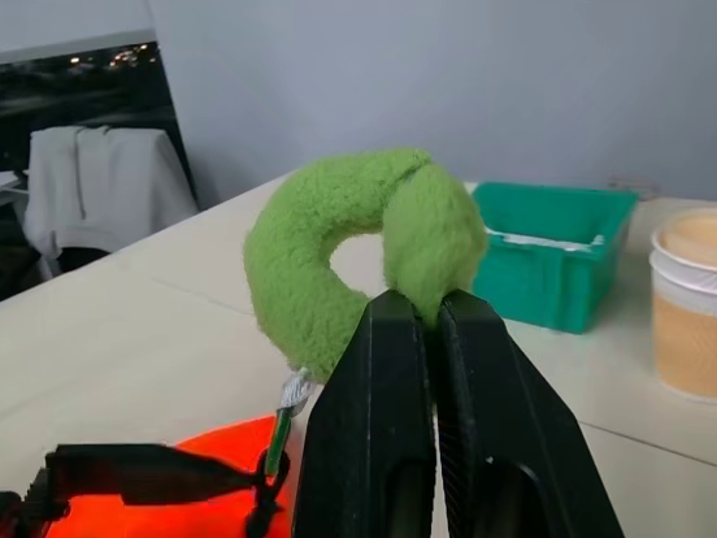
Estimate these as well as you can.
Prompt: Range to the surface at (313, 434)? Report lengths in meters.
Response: 0.063

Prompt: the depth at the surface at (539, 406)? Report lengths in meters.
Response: 0.065

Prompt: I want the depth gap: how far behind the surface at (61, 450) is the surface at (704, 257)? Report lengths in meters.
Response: 0.078

